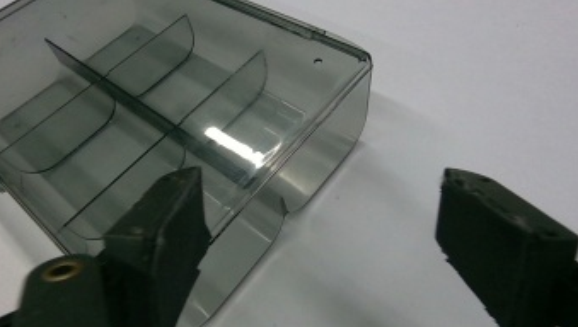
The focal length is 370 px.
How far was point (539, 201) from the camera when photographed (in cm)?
15.3

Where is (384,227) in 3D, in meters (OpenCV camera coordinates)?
(0.040, 0.027, 0.156)

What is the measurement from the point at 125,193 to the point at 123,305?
0.413 feet

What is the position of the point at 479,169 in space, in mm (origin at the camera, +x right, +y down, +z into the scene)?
(86, 3, 165)

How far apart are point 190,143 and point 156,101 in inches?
1.60

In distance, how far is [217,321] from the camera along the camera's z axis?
143mm

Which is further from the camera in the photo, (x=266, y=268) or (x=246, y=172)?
(x=246, y=172)

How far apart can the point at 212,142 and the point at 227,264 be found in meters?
0.067

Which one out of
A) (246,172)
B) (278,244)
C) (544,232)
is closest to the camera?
(544,232)

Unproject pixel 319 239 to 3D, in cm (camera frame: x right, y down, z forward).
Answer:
(1.3, 3.2, 15.6)

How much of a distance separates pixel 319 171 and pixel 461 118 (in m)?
0.075

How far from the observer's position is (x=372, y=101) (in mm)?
195

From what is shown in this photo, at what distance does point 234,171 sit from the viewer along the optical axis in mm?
181

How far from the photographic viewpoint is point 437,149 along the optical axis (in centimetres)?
17.4

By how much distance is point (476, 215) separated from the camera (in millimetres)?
81

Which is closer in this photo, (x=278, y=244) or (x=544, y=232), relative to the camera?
(x=544, y=232)

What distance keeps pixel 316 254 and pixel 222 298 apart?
1.64 inches

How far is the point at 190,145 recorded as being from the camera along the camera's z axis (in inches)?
7.56

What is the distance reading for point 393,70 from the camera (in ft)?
0.674

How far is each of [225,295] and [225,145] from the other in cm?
7.6

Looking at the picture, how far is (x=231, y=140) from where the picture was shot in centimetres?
19.2

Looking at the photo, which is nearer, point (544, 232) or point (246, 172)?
point (544, 232)

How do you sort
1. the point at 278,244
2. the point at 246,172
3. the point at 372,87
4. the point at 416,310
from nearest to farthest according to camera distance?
the point at 416,310, the point at 278,244, the point at 246,172, the point at 372,87
